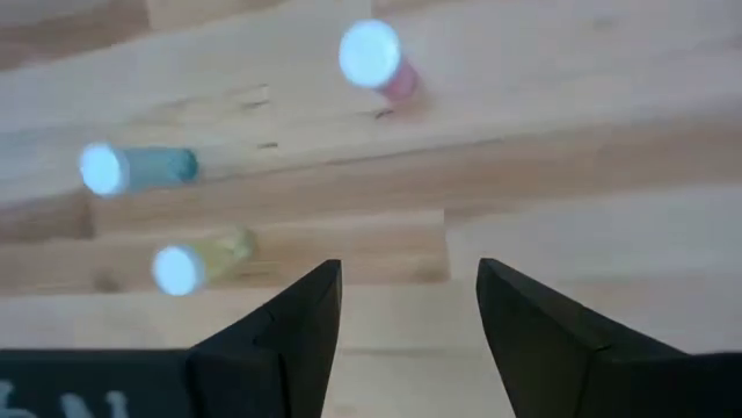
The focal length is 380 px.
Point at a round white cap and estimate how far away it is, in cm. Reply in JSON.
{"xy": [104, 166], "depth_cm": 19.4}
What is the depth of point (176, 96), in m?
0.250
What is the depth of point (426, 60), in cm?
20.9
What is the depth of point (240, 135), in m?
0.243
